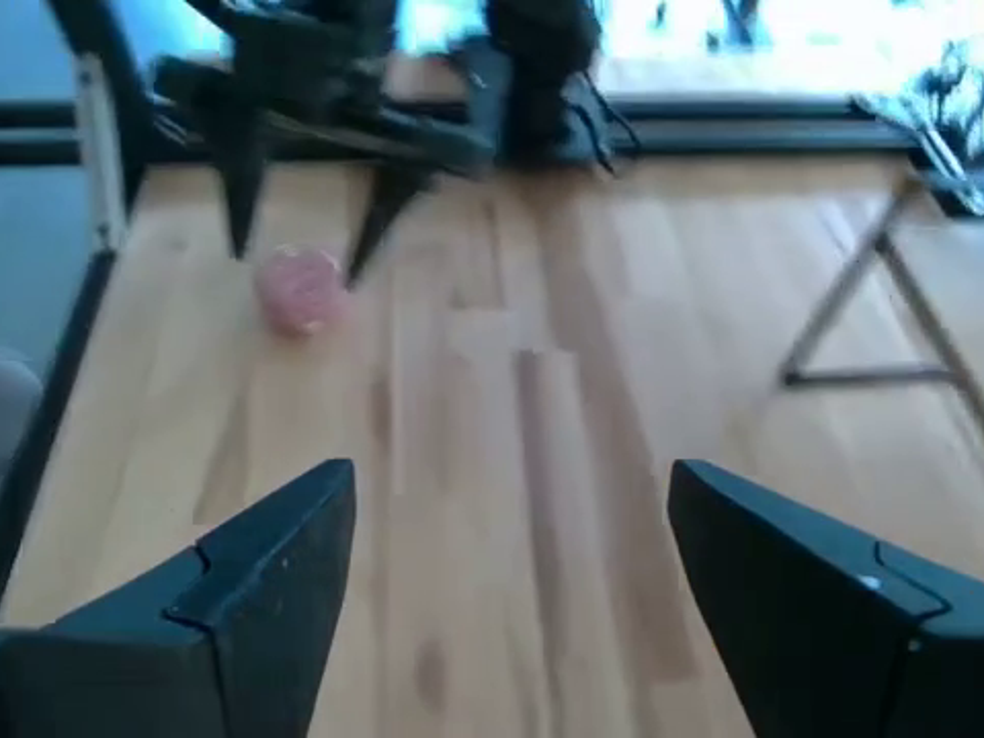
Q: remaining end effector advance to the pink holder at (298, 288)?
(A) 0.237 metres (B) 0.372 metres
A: (B)
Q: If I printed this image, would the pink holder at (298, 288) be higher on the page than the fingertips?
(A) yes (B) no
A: (A)
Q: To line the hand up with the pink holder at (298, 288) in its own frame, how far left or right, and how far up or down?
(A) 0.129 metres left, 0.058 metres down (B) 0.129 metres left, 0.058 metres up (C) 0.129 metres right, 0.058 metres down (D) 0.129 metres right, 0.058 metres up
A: (A)
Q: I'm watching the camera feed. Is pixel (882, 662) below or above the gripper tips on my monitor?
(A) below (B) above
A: (A)
